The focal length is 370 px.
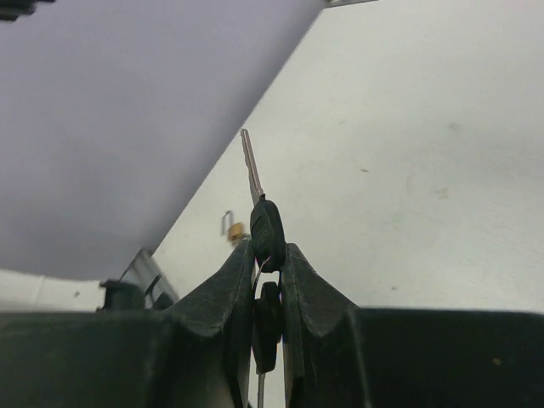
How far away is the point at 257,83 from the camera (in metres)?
0.879

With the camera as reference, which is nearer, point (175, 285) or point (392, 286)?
point (392, 286)

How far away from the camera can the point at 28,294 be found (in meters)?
0.481

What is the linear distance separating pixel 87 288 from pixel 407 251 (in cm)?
44.0

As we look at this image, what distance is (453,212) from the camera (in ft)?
1.363

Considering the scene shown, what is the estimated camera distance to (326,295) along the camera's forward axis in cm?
8.9

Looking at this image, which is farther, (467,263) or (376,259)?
(376,259)

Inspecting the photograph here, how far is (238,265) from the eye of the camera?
11.2 centimetres

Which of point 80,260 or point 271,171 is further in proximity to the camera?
point 80,260

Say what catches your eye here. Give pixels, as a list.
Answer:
- key [266,228]

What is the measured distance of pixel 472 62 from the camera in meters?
0.500

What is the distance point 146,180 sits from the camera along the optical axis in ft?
2.649

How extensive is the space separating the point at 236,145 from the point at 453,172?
48.6 centimetres

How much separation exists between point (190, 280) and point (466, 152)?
498mm

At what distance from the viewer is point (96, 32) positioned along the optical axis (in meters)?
0.671

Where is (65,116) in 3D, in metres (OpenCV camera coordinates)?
(-0.385, -0.164, 0.686)

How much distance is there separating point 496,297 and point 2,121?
777 mm

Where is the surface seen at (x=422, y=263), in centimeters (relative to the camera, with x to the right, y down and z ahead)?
(16.8, 6.7, 41.0)
